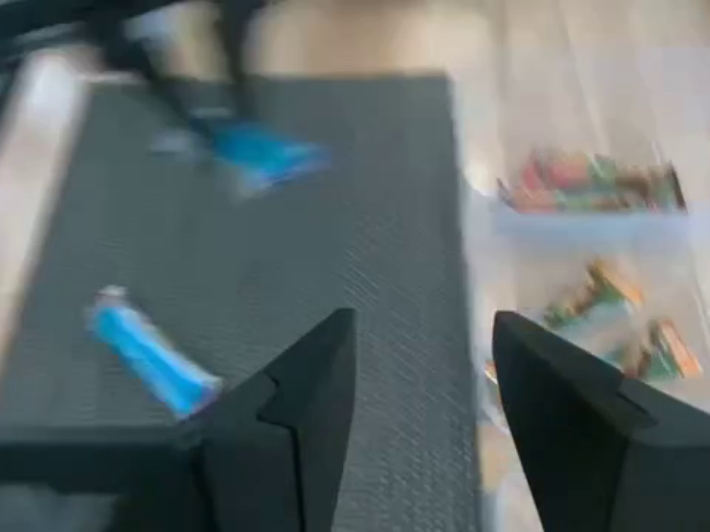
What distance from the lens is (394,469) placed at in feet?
1.051

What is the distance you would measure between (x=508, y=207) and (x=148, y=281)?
0.307 metres

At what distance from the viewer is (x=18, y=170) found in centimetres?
44.3

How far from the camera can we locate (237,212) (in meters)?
0.424

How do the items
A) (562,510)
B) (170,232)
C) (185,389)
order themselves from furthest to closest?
(170,232) > (185,389) > (562,510)

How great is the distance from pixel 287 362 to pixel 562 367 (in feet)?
0.151

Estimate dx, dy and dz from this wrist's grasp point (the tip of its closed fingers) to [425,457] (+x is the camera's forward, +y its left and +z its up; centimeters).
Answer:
(21.3, -3.2, -11.2)

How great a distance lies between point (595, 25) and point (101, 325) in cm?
55.3

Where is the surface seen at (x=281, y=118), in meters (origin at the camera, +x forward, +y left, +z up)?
(0.464, 0.070, 0.143)

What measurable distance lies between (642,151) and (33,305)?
540 millimetres

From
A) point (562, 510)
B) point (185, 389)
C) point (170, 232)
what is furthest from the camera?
point (170, 232)

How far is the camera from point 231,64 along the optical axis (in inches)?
9.38

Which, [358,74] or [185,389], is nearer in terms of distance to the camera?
[185,389]

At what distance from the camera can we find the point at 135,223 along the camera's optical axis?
1.386 ft

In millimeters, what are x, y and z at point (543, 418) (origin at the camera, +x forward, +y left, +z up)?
(80, -33, -26)

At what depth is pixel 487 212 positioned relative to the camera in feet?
1.316

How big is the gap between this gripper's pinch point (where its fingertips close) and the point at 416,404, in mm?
245

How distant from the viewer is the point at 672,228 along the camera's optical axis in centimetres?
38.1

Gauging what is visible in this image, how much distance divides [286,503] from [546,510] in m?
0.047

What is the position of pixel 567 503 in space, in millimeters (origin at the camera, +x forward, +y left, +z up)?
(73, -34, -37)

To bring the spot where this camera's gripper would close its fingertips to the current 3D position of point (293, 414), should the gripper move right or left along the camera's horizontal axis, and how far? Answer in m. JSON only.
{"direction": "left", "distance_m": 0.024}

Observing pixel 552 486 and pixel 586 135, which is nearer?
pixel 552 486

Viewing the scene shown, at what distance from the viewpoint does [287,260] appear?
39.8 cm

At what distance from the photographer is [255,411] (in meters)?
0.064

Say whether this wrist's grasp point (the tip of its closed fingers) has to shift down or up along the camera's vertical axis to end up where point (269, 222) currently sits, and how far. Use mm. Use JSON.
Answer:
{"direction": "up", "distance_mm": 56}

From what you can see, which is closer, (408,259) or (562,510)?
(562,510)

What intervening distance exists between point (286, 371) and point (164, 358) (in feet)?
0.988
